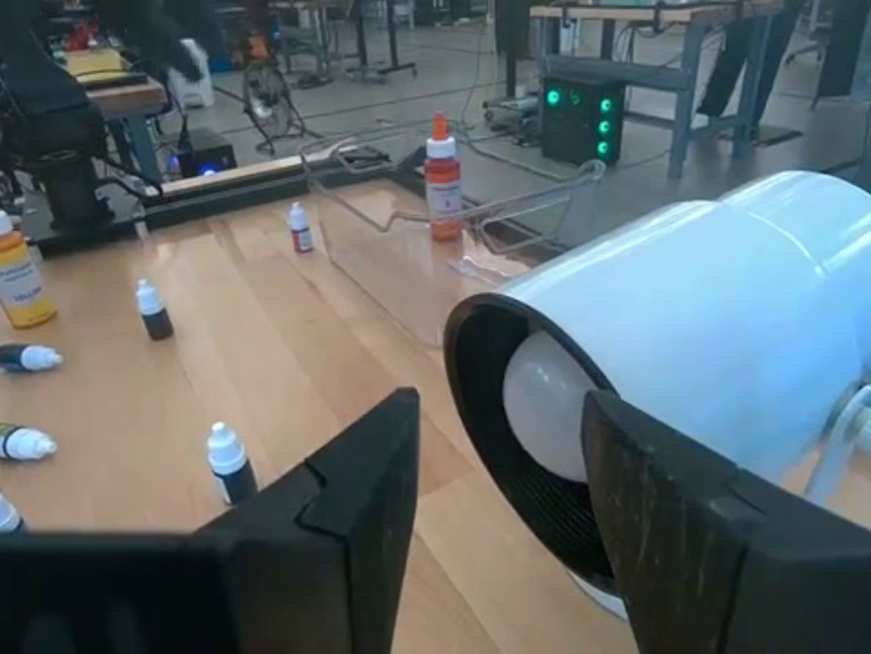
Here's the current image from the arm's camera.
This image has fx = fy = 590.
**Question:** Sideways move to line up with the white cylinder at (x=719, y=327), please.
[1] right: 6.7 cm
[2] left: 6.7 cm
**Answer:** [1] right: 6.7 cm

**Question:** Determine if the end effector, advanced 10 cm along its pointing direction, would still be short of the white cylinder at (x=719, y=327).
[1] Yes
[2] No
**Answer:** [2] No

